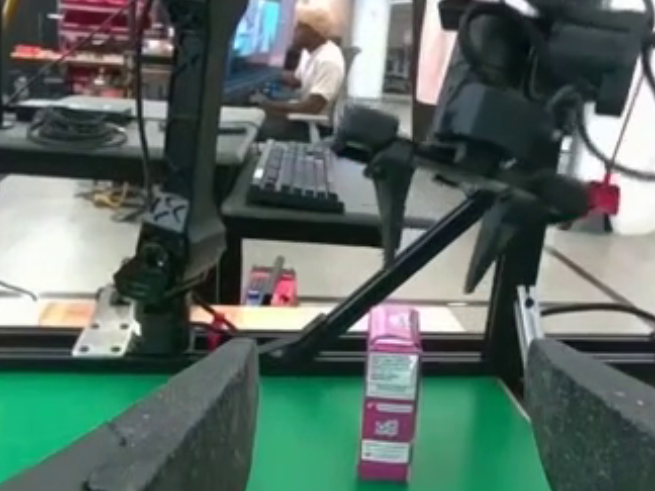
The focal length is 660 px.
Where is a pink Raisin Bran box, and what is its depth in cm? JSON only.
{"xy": [391, 415], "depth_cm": 50.2}
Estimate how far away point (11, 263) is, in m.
2.96
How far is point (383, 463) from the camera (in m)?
0.52
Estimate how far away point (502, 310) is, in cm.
68.7
